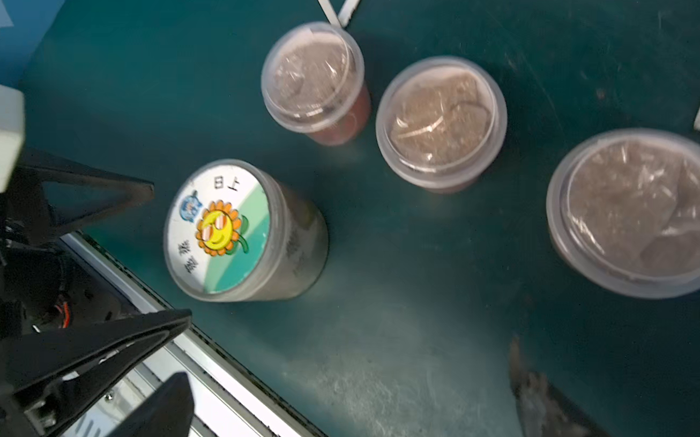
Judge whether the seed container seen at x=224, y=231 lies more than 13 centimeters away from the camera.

Yes.

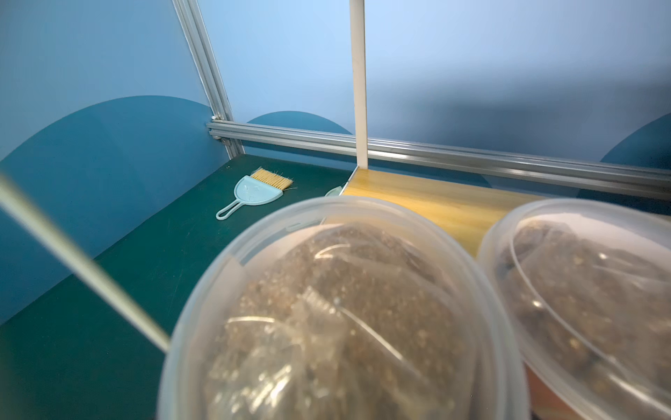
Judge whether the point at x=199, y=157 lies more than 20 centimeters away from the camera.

Yes.

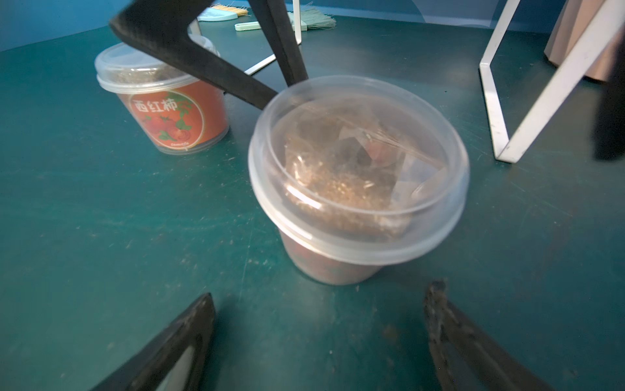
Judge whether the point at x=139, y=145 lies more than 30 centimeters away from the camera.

No.

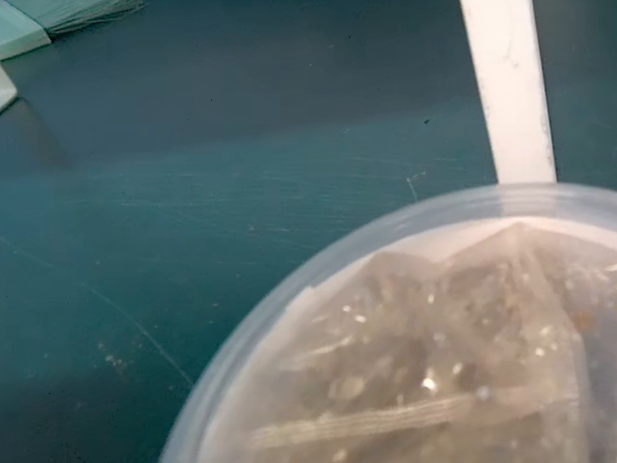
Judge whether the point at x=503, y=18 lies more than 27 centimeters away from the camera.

No.

